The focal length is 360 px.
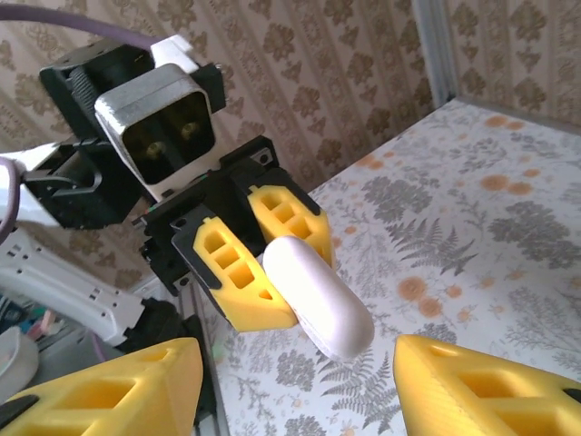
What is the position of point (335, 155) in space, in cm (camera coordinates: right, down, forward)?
(10.3, -15.1, 86.6)

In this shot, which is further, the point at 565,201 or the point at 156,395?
the point at 565,201

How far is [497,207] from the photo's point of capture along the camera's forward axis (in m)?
0.547

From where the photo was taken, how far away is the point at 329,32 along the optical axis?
2.366 feet

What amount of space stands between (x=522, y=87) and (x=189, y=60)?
2.393 feet

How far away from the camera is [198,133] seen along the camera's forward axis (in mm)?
168

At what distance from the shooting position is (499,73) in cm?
70.6

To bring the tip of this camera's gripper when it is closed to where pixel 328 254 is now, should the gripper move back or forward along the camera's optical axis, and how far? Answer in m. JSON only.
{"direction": "forward", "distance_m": 0.083}

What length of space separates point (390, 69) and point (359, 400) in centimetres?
69.1

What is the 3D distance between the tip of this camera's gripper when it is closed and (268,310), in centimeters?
6.5

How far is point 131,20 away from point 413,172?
578mm

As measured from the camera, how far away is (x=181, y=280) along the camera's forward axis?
0.218 metres

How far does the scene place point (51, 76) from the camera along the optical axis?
8.50 inches

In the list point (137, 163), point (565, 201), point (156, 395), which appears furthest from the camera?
point (565, 201)

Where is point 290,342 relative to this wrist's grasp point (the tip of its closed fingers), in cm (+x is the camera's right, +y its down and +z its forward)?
(-0.6, 15.4, 44.4)

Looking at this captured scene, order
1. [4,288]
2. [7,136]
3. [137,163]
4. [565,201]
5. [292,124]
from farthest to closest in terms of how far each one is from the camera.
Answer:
1. [292,124]
2. [7,136]
3. [565,201]
4. [4,288]
5. [137,163]

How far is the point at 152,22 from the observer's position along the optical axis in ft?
2.008

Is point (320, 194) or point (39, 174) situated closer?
point (39, 174)

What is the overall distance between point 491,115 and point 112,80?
2.394 feet

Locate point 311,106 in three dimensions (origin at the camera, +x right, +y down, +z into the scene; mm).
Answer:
(41, -246, 786)

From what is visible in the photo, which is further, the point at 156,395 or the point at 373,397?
the point at 373,397

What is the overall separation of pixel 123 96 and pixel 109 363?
4.36 inches

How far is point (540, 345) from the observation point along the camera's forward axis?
390 mm

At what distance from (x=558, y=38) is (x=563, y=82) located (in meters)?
0.074

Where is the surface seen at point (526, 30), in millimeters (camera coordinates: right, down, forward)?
(403, -324, 606)

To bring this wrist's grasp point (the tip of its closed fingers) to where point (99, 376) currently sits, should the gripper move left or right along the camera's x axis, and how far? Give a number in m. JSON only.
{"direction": "left", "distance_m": 0.040}

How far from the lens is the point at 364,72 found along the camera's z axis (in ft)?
2.589
